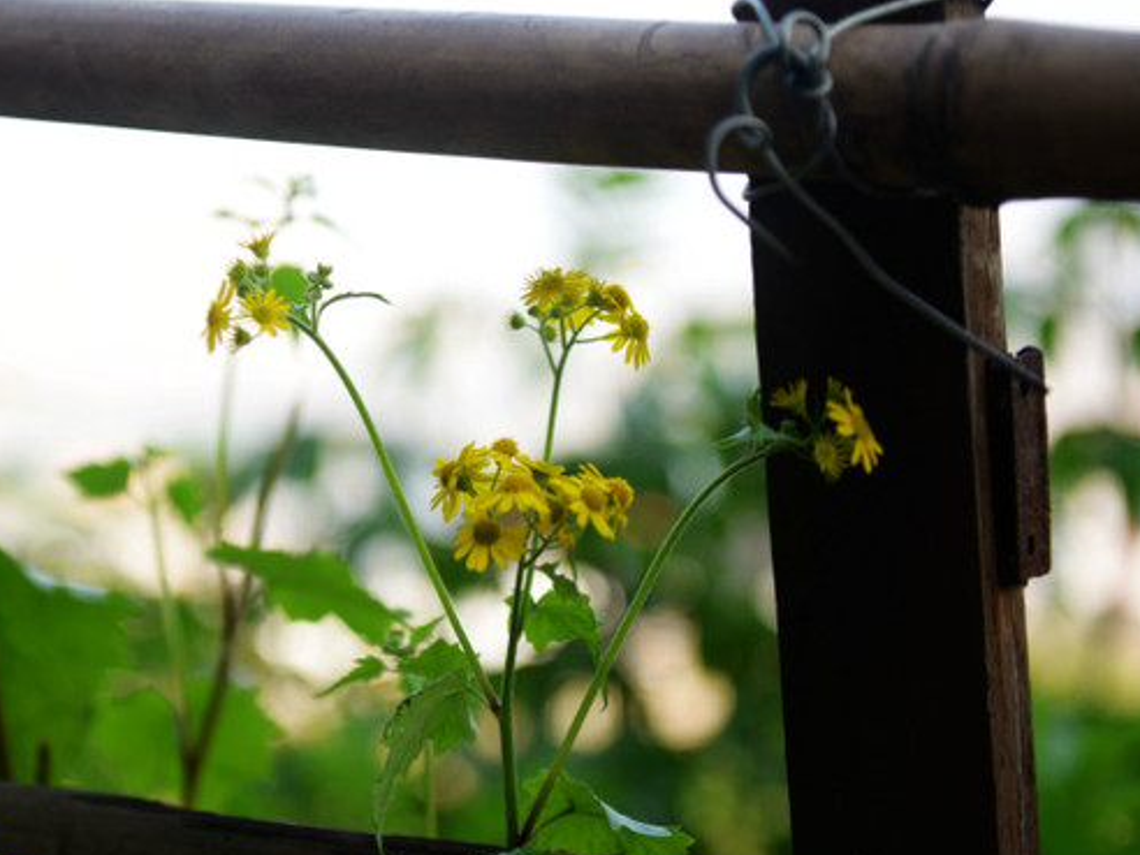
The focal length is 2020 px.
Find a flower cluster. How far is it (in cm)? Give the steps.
Location: (524, 503)
Edge pixels: (432, 501), (629, 506)
Apparent size = sqrt((629 - 432)**2 + (506 - 501)**2) = 197 px
Real size ~ 6.8 cm
Depth = focal length * real size / apparent size = 2020 * 6.8 / 197 = 69.7 cm
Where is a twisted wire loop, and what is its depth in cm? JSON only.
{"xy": [816, 84], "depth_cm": 63.9}
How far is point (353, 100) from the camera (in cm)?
72.9
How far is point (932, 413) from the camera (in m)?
0.700
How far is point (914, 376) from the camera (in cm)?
70.2
